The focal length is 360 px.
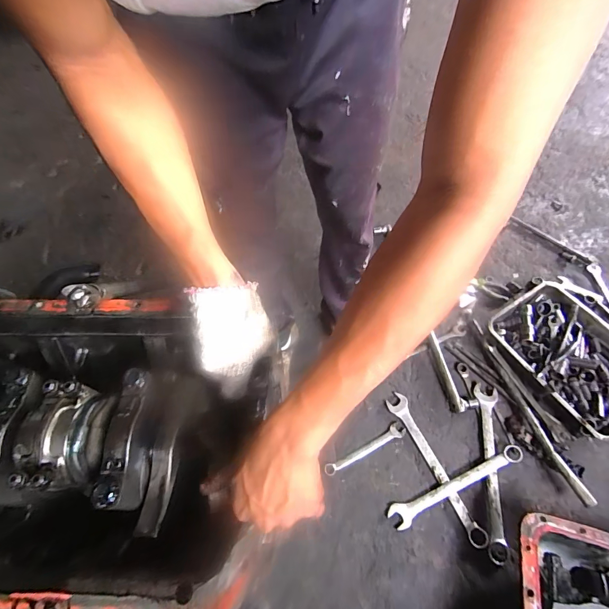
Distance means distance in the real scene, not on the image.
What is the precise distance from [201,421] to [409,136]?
1.41 meters

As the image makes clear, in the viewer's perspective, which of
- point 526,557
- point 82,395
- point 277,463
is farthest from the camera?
point 526,557

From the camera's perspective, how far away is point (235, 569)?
14.21 inches

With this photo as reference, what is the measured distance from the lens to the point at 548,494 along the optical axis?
0.87 meters

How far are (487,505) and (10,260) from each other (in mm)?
1667

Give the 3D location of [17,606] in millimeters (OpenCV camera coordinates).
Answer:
(-280, 293, 350)

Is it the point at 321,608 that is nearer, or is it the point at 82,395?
the point at 82,395

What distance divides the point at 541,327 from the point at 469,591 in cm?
70.6

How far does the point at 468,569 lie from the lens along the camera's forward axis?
0.80 meters

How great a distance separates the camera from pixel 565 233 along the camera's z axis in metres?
1.36

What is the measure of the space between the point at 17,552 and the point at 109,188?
1260 millimetres

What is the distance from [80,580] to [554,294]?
4.271 feet

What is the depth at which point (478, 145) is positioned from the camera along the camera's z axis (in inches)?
8.38

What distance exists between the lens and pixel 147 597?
1.161 feet

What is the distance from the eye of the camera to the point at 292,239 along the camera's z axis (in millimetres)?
1364

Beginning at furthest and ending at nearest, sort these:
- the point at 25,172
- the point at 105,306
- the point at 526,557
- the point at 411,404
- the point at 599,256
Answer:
the point at 25,172
the point at 599,256
the point at 411,404
the point at 526,557
the point at 105,306

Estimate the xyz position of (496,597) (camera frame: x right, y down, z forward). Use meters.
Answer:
(0.411, 0.625, 0.770)

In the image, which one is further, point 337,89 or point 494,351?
point 494,351

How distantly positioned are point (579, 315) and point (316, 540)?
38.32 inches

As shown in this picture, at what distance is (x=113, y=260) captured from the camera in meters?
1.26

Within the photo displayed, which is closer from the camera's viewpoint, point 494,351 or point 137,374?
point 137,374

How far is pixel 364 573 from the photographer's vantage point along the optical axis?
810mm

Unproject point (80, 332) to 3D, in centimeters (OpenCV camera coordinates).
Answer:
(-31.4, 4.0, 50.5)
